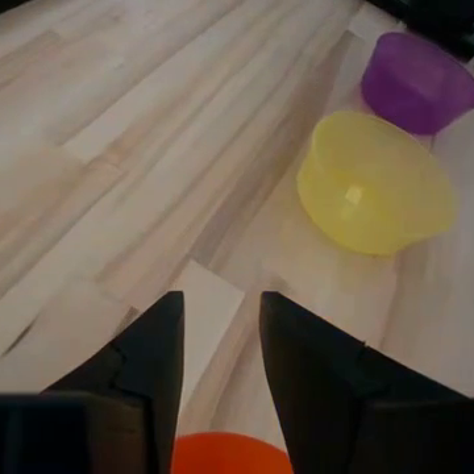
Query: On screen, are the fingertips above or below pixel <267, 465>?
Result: In the photo, the fingertips are above pixel <267, 465>.
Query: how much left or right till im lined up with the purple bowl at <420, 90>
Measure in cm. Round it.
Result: My estimate is 22cm right.
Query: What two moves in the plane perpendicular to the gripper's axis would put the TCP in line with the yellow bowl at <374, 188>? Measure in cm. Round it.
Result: It's 15cm right and 3cm down in the gripper's frame.
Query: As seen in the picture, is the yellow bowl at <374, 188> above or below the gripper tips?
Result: In the picture, the yellow bowl at <374, 188> is above the gripper tips.
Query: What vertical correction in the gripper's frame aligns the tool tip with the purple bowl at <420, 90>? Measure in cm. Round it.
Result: The gripper's vertical error to the purple bowl at <420, 90>, expressed in its own frame, is 5cm up.
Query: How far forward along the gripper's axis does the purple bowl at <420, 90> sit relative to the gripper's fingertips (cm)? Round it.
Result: 34cm ahead.
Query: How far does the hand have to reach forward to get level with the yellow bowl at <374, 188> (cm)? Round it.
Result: 26cm along the approach axis.
